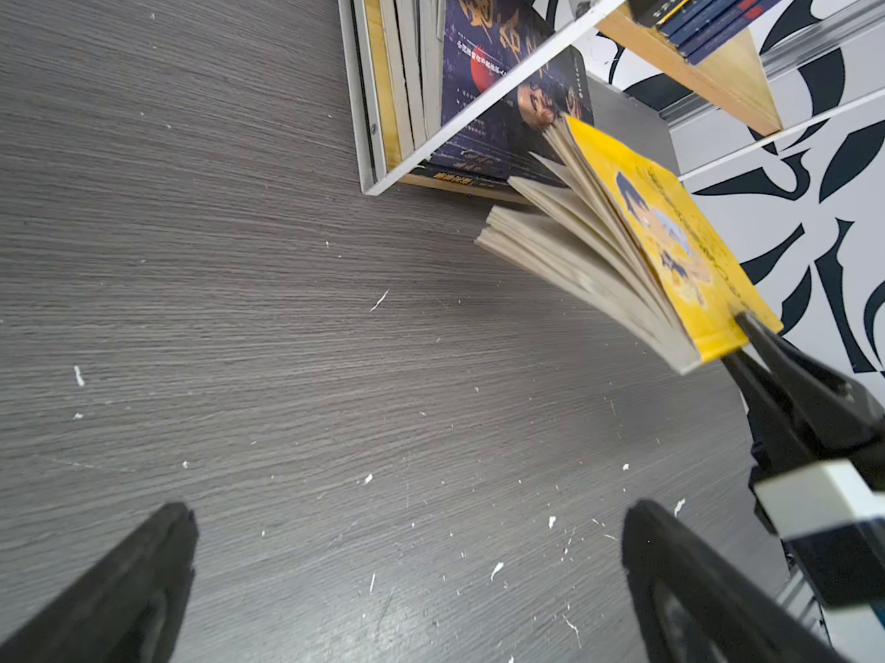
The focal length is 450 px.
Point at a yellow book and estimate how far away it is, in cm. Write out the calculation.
Position in the image: (623, 241)
Opposite edges: (529, 179), (739, 313)
Size in the image = sqrt((739 - 529)^2 + (313 - 179)^2) = 249 px
True size: about 15.2 cm
Depth = focal length * true size / size in the image = 450 * 15.2 / 249 = 27.5 cm
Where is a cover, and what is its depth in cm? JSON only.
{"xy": [707, 285], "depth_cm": 27.6}
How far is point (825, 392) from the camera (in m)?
0.238
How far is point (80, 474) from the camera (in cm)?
21.2
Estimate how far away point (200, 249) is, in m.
0.271
